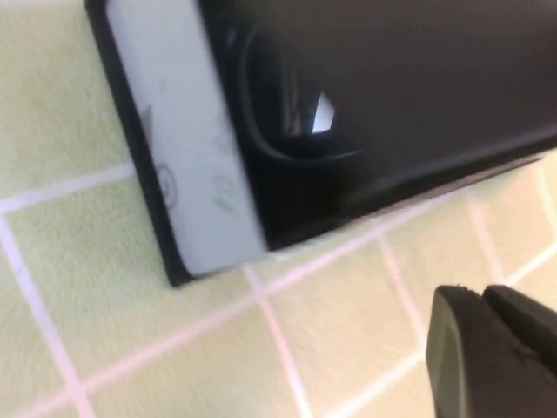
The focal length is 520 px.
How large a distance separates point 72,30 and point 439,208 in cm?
12.5

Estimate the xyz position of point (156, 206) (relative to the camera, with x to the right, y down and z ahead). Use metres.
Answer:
(-0.029, -0.002, 0.128)

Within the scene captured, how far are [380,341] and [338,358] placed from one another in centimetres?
1.6

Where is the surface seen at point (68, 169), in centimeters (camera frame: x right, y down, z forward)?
(-4.6, -1.1, 11.9)

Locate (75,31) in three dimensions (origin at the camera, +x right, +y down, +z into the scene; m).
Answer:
(-0.047, -0.044, 0.125)

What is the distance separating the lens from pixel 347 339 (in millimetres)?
147

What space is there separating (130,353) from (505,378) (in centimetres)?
8.1

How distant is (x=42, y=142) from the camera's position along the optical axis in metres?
0.117

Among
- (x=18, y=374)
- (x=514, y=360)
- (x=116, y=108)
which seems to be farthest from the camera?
(x=116, y=108)

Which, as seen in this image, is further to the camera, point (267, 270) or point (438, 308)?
point (267, 270)

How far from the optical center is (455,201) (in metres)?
0.187

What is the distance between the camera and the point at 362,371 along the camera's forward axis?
0.148 metres

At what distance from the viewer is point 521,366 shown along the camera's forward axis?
0.265 ft

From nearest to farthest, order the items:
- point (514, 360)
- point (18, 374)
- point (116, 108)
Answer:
1. point (514, 360)
2. point (18, 374)
3. point (116, 108)

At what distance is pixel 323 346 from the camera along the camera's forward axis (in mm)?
143

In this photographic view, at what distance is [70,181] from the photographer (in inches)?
4.68

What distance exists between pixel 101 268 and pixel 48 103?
39 mm

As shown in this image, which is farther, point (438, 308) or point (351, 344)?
point (351, 344)

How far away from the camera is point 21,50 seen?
0.117 meters

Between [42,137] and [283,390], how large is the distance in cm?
8.5

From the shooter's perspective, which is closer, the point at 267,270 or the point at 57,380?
the point at 57,380

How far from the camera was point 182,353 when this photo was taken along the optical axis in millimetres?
127
